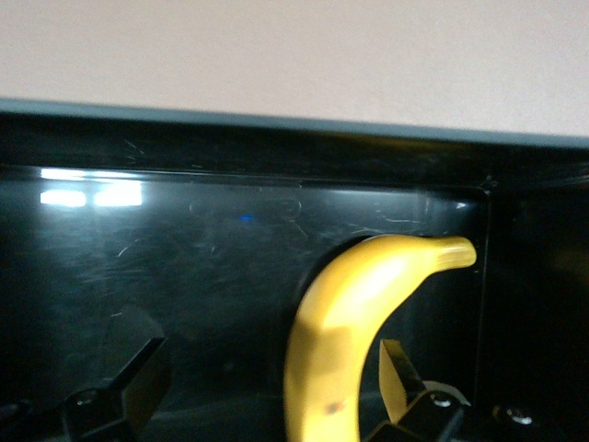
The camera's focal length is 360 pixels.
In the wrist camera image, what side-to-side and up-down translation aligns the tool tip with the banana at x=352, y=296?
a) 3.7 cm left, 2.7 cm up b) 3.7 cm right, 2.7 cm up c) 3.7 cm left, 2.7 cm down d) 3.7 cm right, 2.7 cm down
b) 3.7 cm right, 2.7 cm up
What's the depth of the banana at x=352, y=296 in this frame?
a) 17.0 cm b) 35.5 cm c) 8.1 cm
a) 17.0 cm
